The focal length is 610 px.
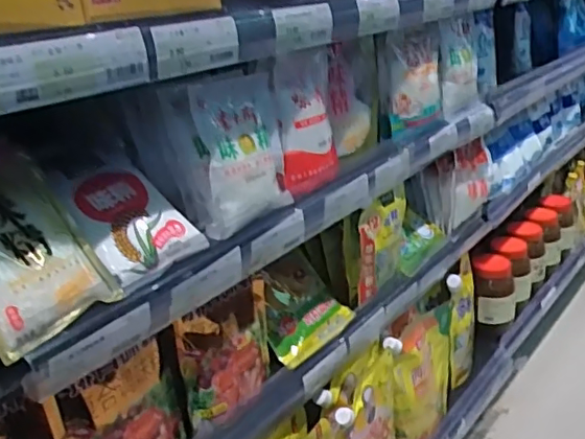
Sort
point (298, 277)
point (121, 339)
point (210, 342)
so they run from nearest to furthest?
point (121, 339), point (210, 342), point (298, 277)

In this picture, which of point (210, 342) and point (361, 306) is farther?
point (361, 306)

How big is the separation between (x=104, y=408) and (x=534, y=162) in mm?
1145

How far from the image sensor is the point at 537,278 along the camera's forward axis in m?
1.40

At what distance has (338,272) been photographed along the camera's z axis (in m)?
0.83

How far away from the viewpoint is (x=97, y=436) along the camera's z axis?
534mm

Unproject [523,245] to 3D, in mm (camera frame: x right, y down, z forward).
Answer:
(501, 55, 1321)

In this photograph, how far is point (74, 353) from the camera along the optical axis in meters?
0.49

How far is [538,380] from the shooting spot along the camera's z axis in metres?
1.49

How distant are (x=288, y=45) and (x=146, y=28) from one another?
0.559 ft

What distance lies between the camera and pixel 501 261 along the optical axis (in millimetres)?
1252

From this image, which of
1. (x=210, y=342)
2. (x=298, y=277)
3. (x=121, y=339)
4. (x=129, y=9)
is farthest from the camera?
(x=298, y=277)

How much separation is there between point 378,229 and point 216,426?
34.0cm

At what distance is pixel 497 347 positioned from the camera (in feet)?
4.05

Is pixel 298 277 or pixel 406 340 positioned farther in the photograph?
pixel 406 340

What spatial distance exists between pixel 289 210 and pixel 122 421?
0.27 meters

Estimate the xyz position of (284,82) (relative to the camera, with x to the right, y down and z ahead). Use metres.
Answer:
(-0.008, -0.145, 0.644)

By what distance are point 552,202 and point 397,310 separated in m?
0.81

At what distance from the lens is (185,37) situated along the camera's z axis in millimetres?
500

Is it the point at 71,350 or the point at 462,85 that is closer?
the point at 71,350

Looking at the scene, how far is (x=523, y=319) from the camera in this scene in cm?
132.2

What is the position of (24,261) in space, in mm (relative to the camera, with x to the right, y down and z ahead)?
(-227, 36, 518)

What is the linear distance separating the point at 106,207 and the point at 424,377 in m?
0.60
